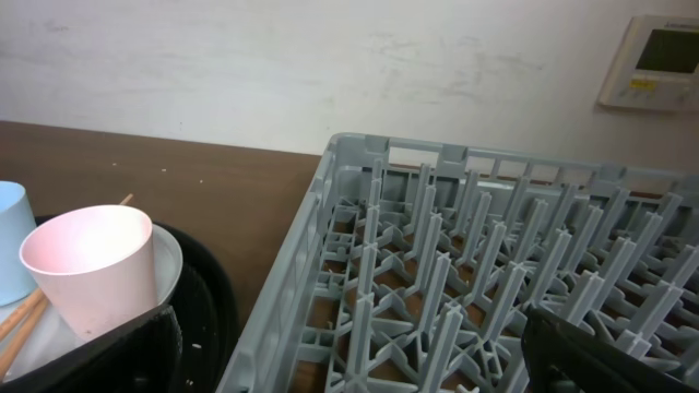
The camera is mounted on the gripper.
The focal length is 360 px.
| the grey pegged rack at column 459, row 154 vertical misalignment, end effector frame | 2.6in down. |
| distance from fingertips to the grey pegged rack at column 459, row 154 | 15.1in. |
